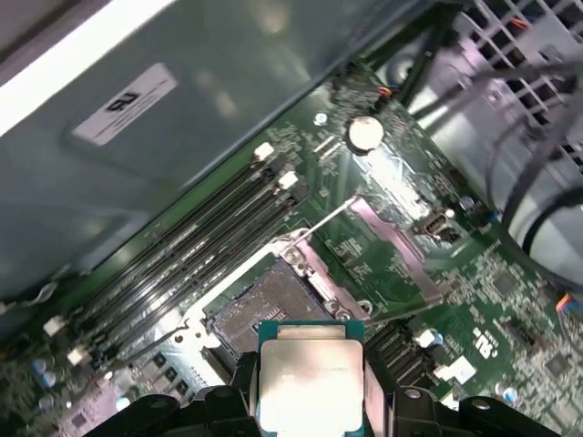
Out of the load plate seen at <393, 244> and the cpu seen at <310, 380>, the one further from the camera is the load plate.
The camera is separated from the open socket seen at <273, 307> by 210 mm.
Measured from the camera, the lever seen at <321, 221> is 214 mm away.
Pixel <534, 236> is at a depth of 219 mm.
